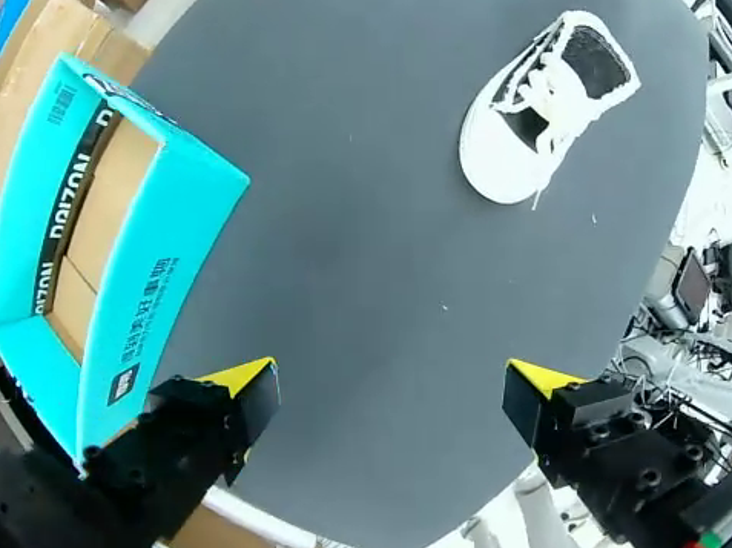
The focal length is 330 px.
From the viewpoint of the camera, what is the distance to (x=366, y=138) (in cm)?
28.4

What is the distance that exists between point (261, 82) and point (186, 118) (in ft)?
0.309

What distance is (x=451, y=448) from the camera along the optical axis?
0.328 meters

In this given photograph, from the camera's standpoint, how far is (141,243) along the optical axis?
7.19 inches

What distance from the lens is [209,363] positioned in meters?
0.322

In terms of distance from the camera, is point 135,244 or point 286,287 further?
point 286,287

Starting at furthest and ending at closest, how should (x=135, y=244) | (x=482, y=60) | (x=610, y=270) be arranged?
(x=610, y=270)
(x=482, y=60)
(x=135, y=244)

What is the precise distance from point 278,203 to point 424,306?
0.555 ft

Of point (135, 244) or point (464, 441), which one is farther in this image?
point (464, 441)

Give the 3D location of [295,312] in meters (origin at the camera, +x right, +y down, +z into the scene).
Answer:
(-0.069, 0.038, 0.309)

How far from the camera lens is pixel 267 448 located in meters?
0.336

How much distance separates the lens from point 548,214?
287 millimetres

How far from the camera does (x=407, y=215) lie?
11.52 inches

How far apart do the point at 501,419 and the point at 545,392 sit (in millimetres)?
298

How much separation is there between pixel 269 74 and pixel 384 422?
385 mm

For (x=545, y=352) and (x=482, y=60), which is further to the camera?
(x=545, y=352)

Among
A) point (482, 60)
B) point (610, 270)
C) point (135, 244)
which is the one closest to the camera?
point (135, 244)

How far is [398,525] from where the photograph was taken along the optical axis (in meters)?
0.350

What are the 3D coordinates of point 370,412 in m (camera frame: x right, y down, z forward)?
(0.003, 0.147, 0.322)

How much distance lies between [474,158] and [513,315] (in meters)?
0.160

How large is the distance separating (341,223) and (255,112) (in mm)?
145

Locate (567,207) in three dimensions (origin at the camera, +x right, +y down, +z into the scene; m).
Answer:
(0.208, -0.066, 0.285)

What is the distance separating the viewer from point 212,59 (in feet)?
0.904
